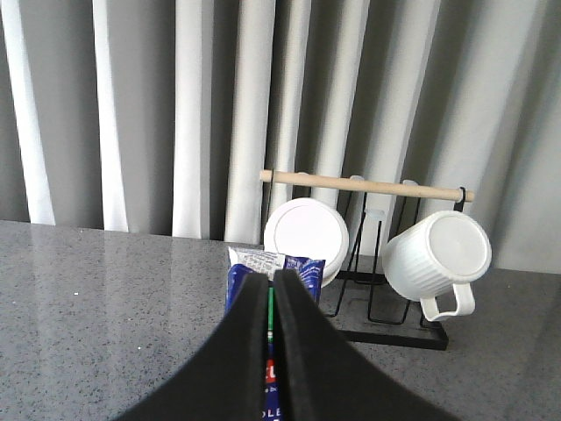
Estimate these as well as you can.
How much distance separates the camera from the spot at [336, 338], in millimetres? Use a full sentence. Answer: The z-distance from the camera to the spot at [336, 338] is 79 millimetres.
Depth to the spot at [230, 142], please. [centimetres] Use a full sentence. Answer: The spot at [230, 142] is at a depth of 62.5 centimetres.
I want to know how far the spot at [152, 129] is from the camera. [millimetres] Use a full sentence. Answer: Seen from the camera, the spot at [152, 129] lies at a depth of 634 millimetres.
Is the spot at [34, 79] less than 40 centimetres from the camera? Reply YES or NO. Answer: NO
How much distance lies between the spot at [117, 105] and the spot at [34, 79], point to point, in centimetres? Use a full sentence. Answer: The estimated distance from the spot at [34, 79] to the spot at [117, 105] is 11.2 centimetres.
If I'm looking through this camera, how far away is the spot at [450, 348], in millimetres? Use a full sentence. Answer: In this image, the depth of the spot at [450, 348] is roughly 515 millimetres.
